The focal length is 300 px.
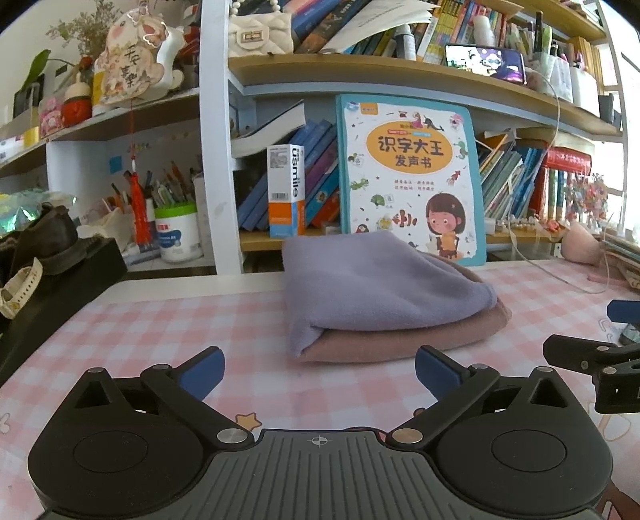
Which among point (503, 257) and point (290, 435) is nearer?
point (290, 435)

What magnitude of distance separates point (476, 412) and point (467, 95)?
604 mm

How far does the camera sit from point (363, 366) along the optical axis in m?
0.231

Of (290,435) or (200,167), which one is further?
(200,167)

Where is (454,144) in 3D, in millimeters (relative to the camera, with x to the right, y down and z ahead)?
(221, -219, 427)

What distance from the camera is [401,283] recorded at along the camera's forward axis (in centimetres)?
26.4

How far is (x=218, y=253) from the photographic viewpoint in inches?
16.82

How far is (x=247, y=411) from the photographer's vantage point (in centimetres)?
18.6

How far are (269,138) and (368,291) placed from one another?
30.6 cm

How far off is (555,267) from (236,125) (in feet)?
2.274

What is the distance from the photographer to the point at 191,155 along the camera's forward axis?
24.54 inches

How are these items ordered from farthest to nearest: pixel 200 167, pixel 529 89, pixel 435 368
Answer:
pixel 200 167 > pixel 529 89 > pixel 435 368

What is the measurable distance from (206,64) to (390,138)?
0.300 metres

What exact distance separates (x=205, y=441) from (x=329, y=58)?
1.520 ft

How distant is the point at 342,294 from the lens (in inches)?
9.09

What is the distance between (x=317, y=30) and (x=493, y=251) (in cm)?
49.6

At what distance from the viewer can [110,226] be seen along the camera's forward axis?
469 millimetres

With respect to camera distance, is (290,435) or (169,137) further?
(169,137)

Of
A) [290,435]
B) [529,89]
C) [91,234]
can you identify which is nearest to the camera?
[290,435]

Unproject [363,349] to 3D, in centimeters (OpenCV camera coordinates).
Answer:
(3.2, 5.6, 22.4)

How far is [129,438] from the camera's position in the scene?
0.167 ft

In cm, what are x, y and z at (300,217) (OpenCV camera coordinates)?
(-3.3, -9.2, 46.3)

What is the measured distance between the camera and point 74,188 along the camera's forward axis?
48.1cm
